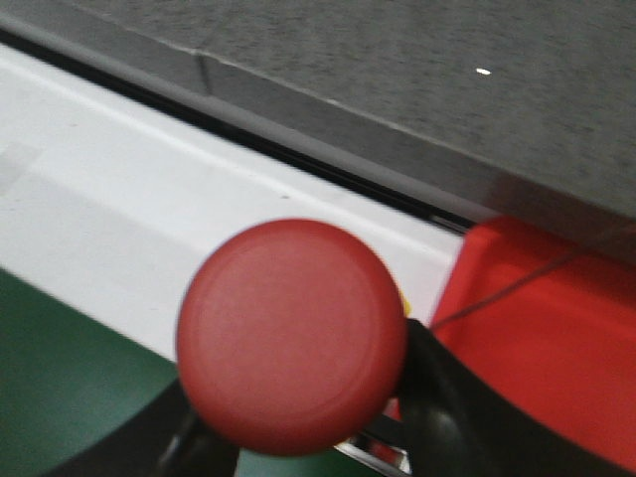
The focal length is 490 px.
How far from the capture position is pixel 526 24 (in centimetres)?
31.3

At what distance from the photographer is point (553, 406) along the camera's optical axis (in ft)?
0.954

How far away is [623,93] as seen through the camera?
0.283m

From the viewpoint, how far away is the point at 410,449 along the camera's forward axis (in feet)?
0.332

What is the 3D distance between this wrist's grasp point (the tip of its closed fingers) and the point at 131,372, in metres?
0.161

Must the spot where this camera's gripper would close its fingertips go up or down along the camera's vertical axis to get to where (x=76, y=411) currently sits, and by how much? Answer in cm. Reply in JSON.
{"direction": "down", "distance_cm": 5.6}

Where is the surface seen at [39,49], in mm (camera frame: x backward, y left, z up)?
(-451, 252, 163)

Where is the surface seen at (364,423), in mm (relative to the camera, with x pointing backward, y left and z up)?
(-75, -8, -30)

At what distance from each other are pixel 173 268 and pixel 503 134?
22.9cm

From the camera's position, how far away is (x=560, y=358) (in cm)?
30.4

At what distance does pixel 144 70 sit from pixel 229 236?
133mm

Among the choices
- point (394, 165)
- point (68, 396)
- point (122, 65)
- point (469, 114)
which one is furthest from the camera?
point (122, 65)

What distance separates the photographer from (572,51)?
30.1 centimetres

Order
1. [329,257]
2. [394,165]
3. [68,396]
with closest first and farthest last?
[329,257] < [68,396] < [394,165]

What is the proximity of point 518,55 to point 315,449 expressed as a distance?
29.3 cm

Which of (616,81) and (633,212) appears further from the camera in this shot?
(616,81)

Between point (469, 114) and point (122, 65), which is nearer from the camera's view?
point (469, 114)

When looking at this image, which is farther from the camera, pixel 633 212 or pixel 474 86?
pixel 474 86

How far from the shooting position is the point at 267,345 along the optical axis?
7.7cm

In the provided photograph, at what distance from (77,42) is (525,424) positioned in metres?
0.402

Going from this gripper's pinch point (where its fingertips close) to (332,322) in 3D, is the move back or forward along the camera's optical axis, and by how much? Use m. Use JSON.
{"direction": "back", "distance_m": 0.038}

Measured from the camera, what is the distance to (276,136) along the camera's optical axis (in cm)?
37.4

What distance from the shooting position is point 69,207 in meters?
0.369

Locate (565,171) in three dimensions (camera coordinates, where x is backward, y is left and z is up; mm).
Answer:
(-259, -132, 29)

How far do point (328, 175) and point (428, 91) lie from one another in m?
0.115

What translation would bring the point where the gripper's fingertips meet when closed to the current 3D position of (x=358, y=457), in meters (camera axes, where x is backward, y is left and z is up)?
(-0.103, -0.016, -0.071)

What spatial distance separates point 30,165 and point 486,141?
341 mm
